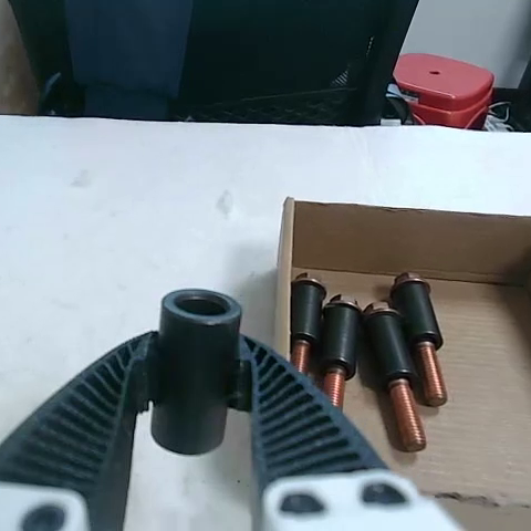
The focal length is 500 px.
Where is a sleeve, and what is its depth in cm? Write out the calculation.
Location: (199, 371)
Opposite edges: (191, 453), (202, 289)
Span in the image = sqrt((202 - 191)^2 + (453 - 289)^2) = 164 px
True span: about 4.3 cm
Distance = focal length * true span / span in the image = 500 * 4.3 / 164 = 13.1 cm
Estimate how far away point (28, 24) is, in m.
1.502
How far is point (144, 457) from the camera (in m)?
0.214
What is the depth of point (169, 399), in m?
0.128
